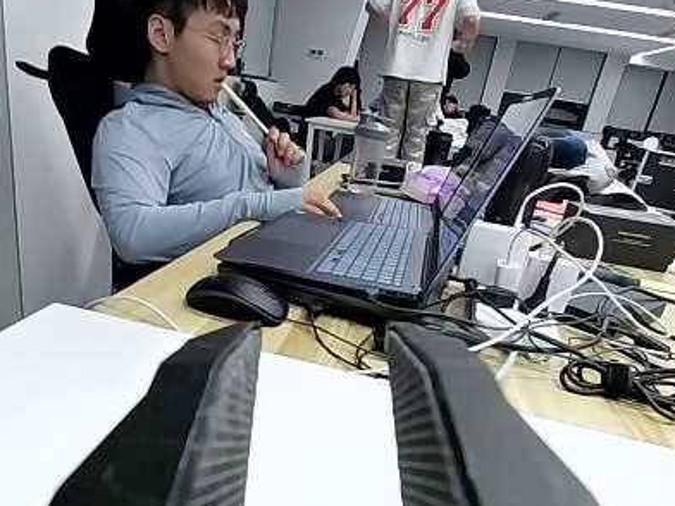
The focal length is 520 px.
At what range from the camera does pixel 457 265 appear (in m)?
0.705

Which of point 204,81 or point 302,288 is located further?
point 204,81

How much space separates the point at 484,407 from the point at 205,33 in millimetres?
1077

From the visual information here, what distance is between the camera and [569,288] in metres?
0.608

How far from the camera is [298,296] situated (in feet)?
1.838

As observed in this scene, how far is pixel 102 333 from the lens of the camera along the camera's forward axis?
0.419 m

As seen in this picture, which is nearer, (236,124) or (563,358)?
(563,358)

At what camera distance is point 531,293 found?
629 millimetres

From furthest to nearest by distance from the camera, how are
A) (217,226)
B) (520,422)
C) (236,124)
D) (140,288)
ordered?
1. (236,124)
2. (217,226)
3. (140,288)
4. (520,422)

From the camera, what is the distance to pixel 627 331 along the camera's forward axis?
60.3 cm

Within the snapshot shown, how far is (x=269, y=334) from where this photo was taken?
19.23 inches

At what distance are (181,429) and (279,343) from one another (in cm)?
42.0

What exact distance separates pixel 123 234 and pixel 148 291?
0.358 metres

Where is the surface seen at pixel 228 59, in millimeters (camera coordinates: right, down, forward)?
(-211, -366, 1061)

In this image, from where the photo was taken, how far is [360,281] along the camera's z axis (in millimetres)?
564

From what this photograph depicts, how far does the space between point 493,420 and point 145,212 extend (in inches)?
33.56

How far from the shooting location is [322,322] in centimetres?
52.7

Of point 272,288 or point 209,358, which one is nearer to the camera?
point 209,358

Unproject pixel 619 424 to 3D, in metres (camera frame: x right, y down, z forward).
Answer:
(0.236, 0.144, 0.426)

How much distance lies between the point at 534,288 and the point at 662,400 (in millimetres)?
192

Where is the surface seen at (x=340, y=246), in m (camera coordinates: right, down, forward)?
(0.003, -0.007, 0.679)

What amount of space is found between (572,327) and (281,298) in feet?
1.100

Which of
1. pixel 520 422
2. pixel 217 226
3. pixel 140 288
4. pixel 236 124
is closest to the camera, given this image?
pixel 520 422
